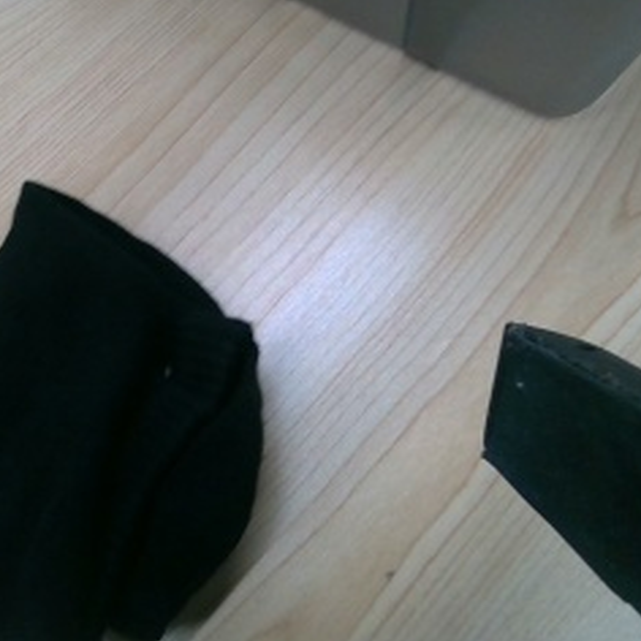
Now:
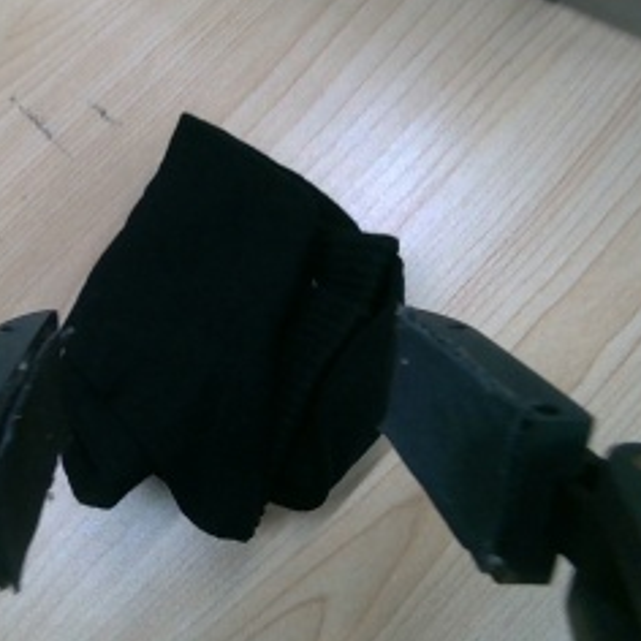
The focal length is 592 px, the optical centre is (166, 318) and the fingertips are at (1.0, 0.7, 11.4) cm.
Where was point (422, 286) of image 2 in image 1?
[296, 372]
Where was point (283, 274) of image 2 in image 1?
[130, 362]
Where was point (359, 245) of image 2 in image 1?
[210, 330]
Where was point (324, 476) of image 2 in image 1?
[161, 608]
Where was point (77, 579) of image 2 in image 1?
out of view
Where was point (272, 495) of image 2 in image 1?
[108, 625]
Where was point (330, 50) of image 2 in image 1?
[209, 113]
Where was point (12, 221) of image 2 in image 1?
out of view
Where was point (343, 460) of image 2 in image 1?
[181, 591]
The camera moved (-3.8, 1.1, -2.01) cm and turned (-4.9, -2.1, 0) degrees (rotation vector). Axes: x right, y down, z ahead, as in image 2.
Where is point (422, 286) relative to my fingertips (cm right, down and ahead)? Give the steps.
In image 1: (296, 372)
Lens distortion: small
Without the rotation = (296, 372) rotated by (4.9, 2.1, 0) degrees = (318, 321)
Parallax in x = 318 - 422 = -104 px
Pixels from centre = 318 - 166 = 152 px
Depth = (focal length · move right - pixels from centre · move ahead) / parallax = (592 · (-3.8) - 152 · (-2.01)) / (-104) = (-2249.6 - (-305.52)) / (-104) = -1944.08 / (-104) = 18.7 cm
Right of the camera = (x - centre x) · depth / focal length = (422 - 166) · 18.7 / 592 = 8.1 cm
Down from the camera = (y - centre y) · depth / focal length = (286 - 318) · 18.7 / 592 = -1.0 cm
Offset = (right, down, depth) - fingertips = (8.1, -1.0, 18.7) - (1.0, 0.7, 11.4) = (7.1, -1.7, 7.3) cm
Between the fingers? no
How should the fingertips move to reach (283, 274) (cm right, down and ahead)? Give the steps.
In image 1: (130, 362)
Lens distortion: small
Without the rotation = (130, 362) rotated by (4.9, 2.1, 0) degrees = (152, 311)
Parallax in x = 152 - 283 = -131 px
Pixels from centre = 152 - 166 = -14 px
Depth = (focal length · move right - pixels from centre · move ahead) / parallax = (592 · (-3.8) - (-14) · (-2.01)) / (-131) = (-2249.6 - 28.14) / (-131) = -2277.74 / (-131) = 17.4 cm
Right of the camera = (x - centre x) · depth / focal length = (283 - 166) · 17.4 / 592 = 3.4 cm
Down from the camera = (y - centre y) · depth / focal length = (274 - 318) · 17.4 / 592 = -1.3 cm
Offset = (right, down, depth) - fingertips = (3.4, -1.3, 17.4) - (1.0, 0.7, 11.4) = (2.4, -2.0, 6.0) cm
Between the fingers? no
